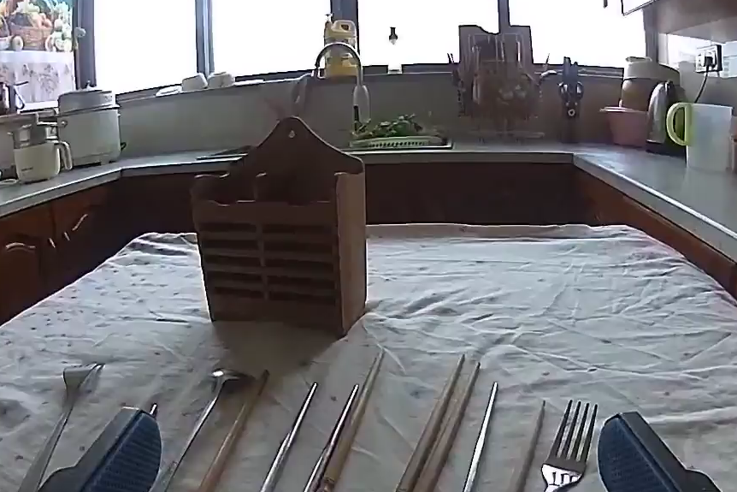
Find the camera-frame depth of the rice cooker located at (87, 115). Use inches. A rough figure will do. 69
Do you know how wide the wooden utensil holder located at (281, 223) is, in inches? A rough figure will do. 6
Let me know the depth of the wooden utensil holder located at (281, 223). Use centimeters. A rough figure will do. 44
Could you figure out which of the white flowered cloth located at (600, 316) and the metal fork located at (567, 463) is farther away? white flowered cloth
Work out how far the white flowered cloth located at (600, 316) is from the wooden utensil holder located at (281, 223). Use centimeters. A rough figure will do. 30
